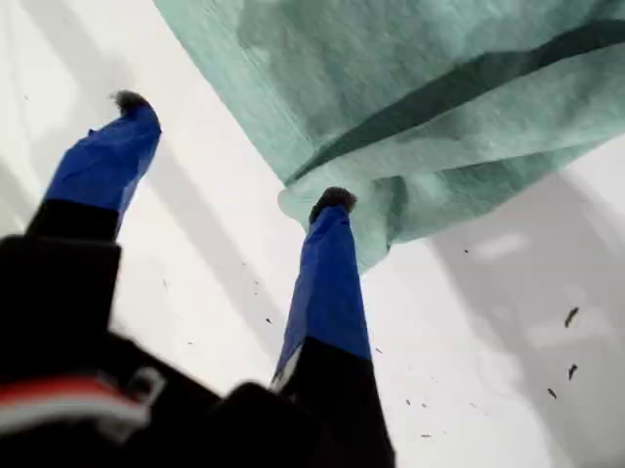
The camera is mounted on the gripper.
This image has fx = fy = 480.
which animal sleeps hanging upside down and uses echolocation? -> A bat
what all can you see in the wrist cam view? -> A folded piece of fabric on a white surface, some small dark specks, and two gripper fingers with wrapped, dark-tipped ends.
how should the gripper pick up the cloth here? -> Pinch a raised fold between the fingertips and lift slowly so it doesn't slip out.
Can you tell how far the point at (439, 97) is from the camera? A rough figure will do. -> Roughly 7 in
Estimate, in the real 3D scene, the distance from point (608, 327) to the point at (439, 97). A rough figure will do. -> Roughly 5 in
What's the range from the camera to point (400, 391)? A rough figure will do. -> Roughly 11 in
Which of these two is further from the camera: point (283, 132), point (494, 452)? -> Point (494, 452)
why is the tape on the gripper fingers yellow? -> It isn't yellow, the wrapping on the fingers is blue.
